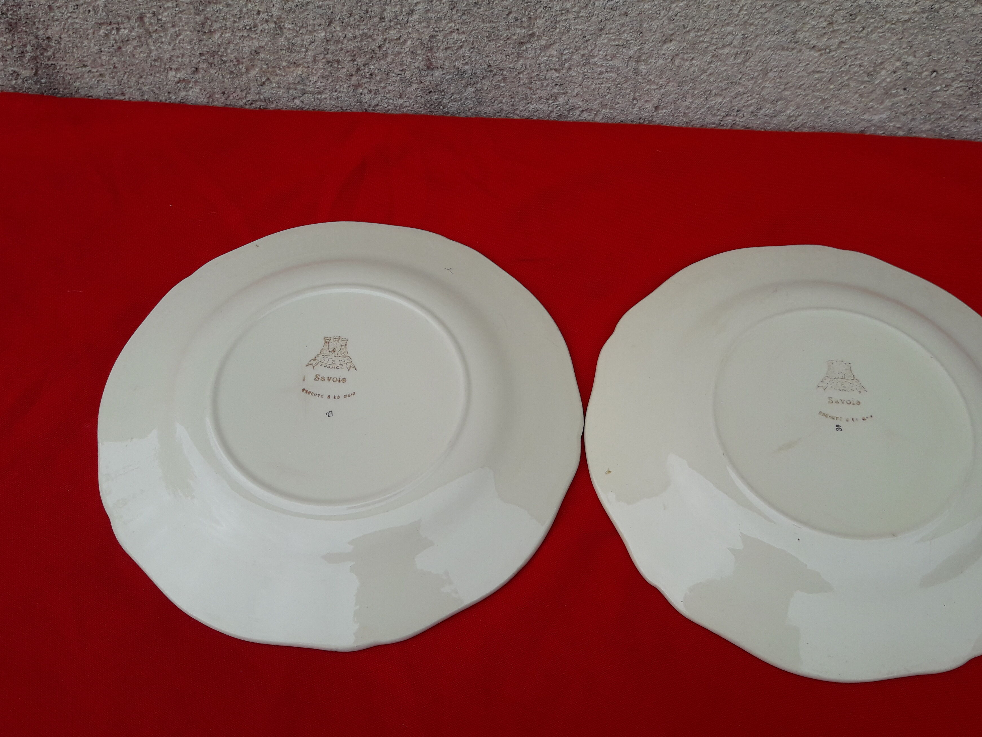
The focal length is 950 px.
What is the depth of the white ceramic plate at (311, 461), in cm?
48.1
